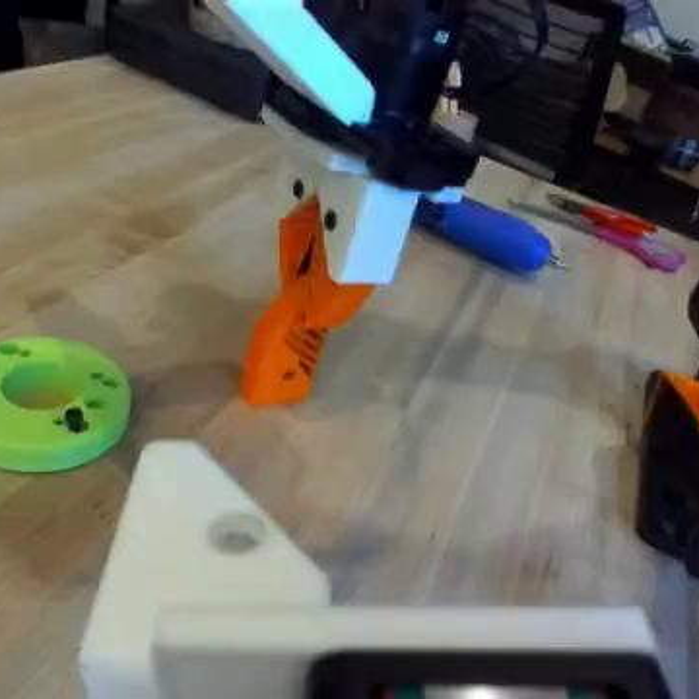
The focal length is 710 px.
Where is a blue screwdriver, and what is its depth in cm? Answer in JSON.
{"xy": [488, 230], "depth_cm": 64.7}
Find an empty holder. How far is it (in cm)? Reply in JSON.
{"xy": [206, 564], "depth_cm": 11.0}
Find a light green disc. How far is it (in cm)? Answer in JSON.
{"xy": [37, 402], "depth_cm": 37.6}
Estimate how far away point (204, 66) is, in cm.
80.0
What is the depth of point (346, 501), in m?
0.378
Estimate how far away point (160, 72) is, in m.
0.835
